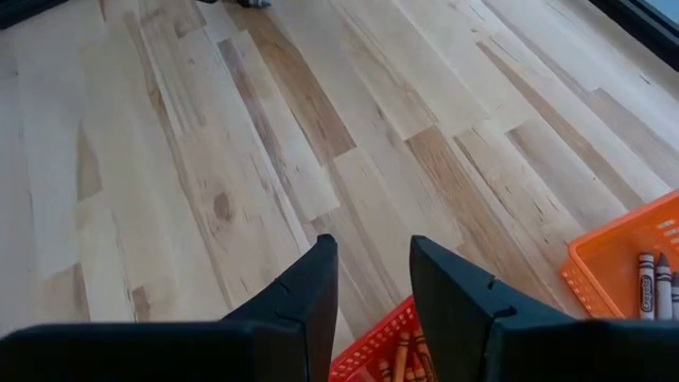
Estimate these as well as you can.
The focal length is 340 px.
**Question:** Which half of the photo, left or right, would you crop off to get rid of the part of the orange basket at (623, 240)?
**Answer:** right

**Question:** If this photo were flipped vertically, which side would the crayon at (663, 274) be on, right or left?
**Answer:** right

